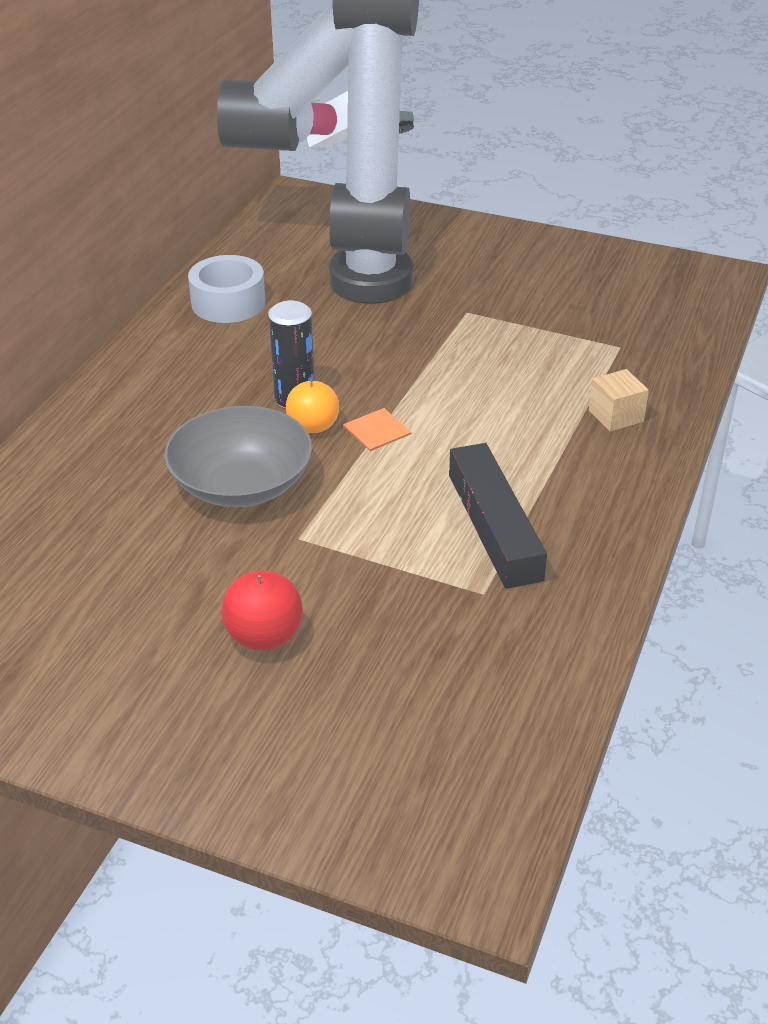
More than 0.073 m wide: is that true of the can @ x=290, y=347? (Y/N)
N
narrower than 0.1 m, the box @ x=497, y=516? (Y/N)
Y
What's the real length of the can @ x=290, y=347, longest dimension? Answer in a sentence.
I'd put the can @ x=290, y=347 at 0.11 m.
Distance from the can @ x=290, y=347 to the tile @ x=377, y=429? Answer in a sentence.
I get 0.15 m.
